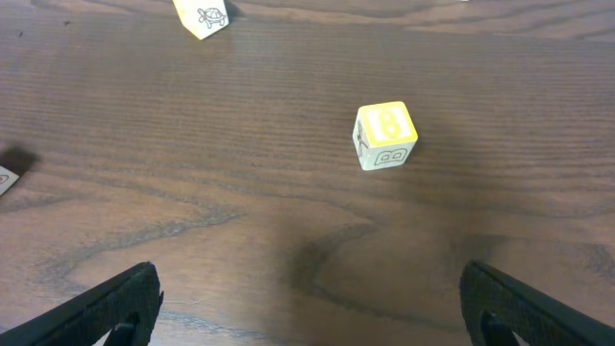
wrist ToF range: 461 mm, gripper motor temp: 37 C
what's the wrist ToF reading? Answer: 461 mm
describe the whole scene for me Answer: The camera looks down at a dark brown wooden surface with visible grain. A small cube with a yellowish top and a pattern on its side sits right of center, another pale one is cut off at the top edge, and a bit of a light object shows at the left edge. Two black gripper fingertips poke in from the bottom corners.
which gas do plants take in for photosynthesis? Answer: Plants take in carbon dioxide.
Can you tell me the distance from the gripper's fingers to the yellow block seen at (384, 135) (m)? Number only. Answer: 0.115
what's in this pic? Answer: A few small pale cubes on a dark wood-grain surface, with black gripper fingers at the bottom corners.
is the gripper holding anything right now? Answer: No, there's nothing between the fingers.
